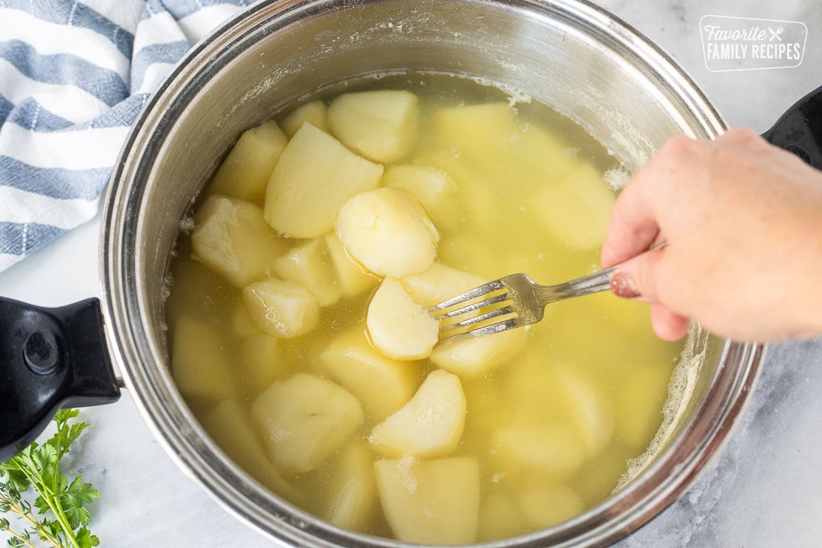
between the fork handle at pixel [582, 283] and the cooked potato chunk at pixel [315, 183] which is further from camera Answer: cooked potato chunk
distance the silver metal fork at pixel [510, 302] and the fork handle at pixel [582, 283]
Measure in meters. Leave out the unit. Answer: 0.049
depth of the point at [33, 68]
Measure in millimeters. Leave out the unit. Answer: 510
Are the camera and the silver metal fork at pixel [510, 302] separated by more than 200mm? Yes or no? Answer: yes
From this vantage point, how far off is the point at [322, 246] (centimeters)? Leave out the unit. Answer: 46.4
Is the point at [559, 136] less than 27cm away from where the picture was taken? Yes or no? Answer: no
